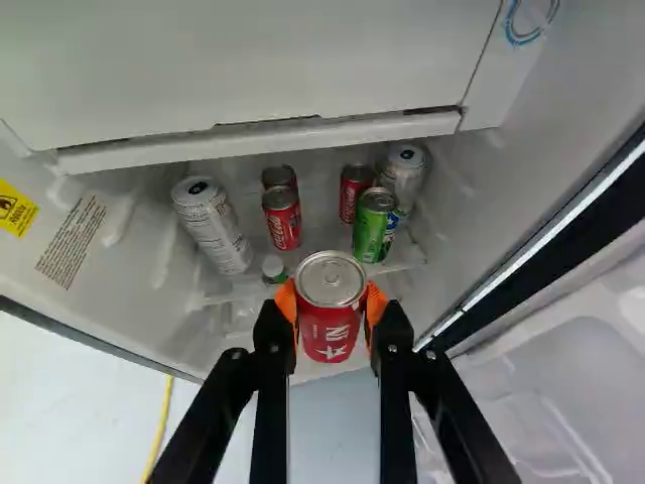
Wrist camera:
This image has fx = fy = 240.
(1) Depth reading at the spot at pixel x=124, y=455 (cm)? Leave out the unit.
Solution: 53.5
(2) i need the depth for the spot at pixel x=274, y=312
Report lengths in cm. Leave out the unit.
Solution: 15.1
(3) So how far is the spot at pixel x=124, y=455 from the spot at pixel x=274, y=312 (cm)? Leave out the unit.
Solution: 73.1
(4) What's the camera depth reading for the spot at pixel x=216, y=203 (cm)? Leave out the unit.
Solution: 29.3
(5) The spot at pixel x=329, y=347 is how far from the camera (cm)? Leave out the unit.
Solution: 20.7
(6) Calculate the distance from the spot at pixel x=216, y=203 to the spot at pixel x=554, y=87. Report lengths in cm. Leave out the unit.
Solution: 33.8
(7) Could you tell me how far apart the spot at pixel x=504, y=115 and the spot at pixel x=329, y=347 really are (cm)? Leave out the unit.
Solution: 26.6
